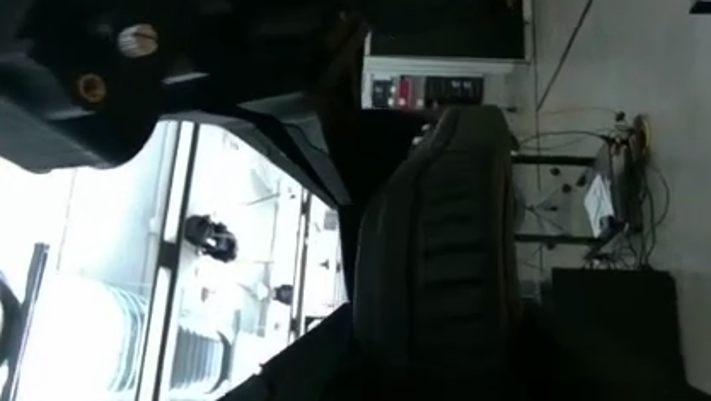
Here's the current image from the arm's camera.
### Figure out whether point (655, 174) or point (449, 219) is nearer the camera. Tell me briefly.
It's point (449, 219).

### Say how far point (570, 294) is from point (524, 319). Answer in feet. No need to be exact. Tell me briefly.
Straight line: 9 ft.

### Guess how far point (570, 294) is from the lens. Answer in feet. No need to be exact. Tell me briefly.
8 ft or so.

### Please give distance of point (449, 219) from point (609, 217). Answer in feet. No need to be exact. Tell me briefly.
Best guess: 11 ft.

